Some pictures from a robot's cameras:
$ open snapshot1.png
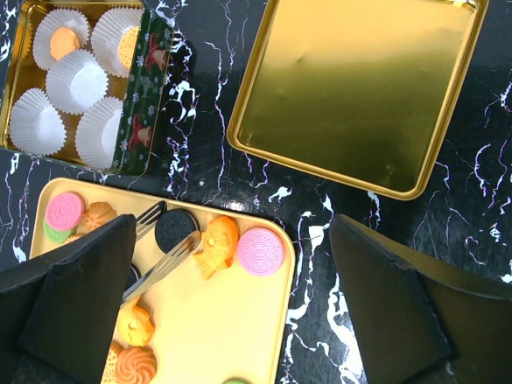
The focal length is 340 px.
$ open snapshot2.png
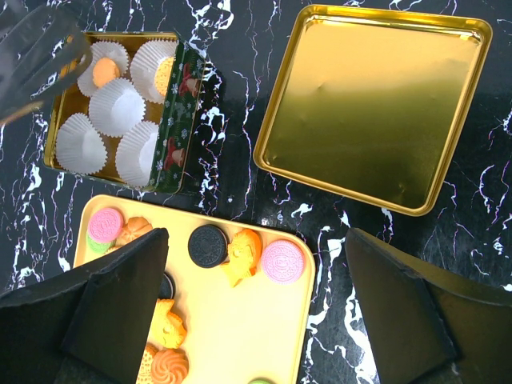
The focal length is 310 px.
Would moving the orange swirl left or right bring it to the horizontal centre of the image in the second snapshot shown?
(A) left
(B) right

B

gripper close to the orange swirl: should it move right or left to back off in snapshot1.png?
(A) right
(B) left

A

